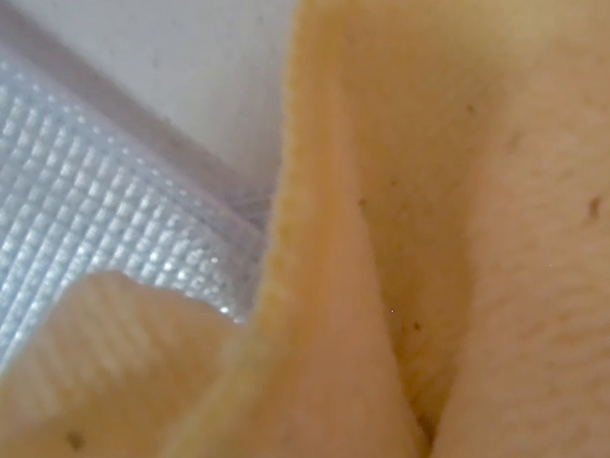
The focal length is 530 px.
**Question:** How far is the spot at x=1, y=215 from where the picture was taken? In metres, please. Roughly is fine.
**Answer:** Around 0.11 metres

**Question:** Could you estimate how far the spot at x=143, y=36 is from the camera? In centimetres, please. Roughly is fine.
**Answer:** Around 10 centimetres

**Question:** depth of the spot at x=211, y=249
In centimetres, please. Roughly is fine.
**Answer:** Around 10 centimetres

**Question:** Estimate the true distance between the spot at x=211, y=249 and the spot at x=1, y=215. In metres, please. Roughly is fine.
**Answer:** Around 0.04 metres

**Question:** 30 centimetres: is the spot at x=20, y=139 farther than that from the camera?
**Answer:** No

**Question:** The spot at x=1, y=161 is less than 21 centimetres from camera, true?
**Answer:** Yes

